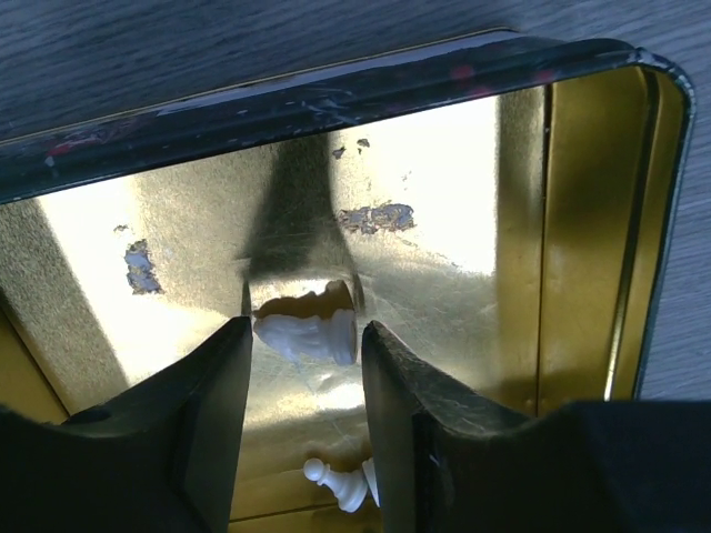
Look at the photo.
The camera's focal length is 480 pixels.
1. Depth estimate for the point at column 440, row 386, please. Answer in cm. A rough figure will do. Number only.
9
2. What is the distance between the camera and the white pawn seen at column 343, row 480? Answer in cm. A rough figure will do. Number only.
18
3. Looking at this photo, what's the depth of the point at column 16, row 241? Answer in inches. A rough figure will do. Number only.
5
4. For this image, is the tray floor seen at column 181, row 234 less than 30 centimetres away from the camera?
yes
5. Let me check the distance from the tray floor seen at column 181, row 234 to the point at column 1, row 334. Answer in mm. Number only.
66
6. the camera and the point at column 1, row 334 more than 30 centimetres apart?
no
